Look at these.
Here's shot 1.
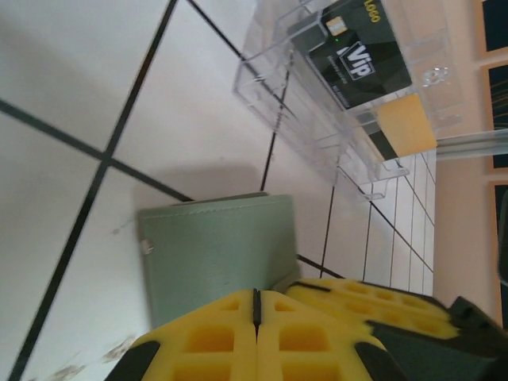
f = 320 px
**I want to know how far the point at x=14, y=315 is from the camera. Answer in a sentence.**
The camera sees the point at x=14, y=315 at a depth of 10.1 centimeters.

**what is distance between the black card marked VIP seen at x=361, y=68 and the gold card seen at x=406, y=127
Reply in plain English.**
Straight-line distance, the black card marked VIP seen at x=361, y=68 to the gold card seen at x=406, y=127: 8.5 centimeters.

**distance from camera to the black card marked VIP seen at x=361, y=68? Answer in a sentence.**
The black card marked VIP seen at x=361, y=68 lies at roughly 21.2 centimeters from the camera.

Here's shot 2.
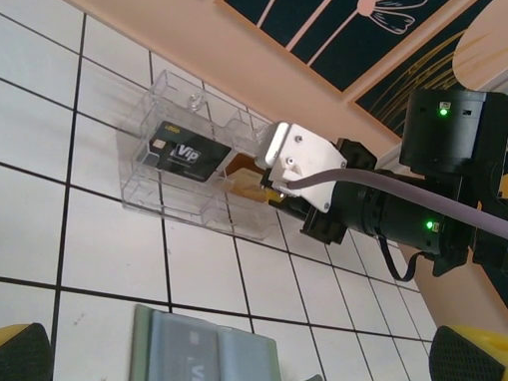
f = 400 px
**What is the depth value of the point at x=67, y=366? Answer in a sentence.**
Measured from the camera, the point at x=67, y=366 is 25.7 centimeters away.

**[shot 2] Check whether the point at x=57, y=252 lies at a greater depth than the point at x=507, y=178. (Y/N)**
N

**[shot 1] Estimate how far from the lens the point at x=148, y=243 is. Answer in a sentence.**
The point at x=148, y=243 lies at roughly 13.2 centimeters from the camera.

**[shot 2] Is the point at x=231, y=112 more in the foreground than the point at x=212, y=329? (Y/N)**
N

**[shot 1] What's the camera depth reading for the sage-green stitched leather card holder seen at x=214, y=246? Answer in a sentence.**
The distance between the lens and the sage-green stitched leather card holder seen at x=214, y=246 is 13.1 centimeters.

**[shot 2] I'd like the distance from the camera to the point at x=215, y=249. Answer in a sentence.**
The point at x=215, y=249 sits 43.4 centimeters from the camera.

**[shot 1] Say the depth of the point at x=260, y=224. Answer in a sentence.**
From where the picture was taken, the point at x=260, y=224 is about 14.5 centimeters away.

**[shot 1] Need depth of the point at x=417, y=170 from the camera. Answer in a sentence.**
In camera coordinates, the point at x=417, y=170 has a depth of 57.3 centimeters.

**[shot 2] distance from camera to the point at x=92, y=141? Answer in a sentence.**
Measured from the camera, the point at x=92, y=141 is 39.3 centimeters away.

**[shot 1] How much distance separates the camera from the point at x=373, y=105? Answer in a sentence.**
From where the picture was taken, the point at x=373, y=105 is about 24.3 centimeters away.

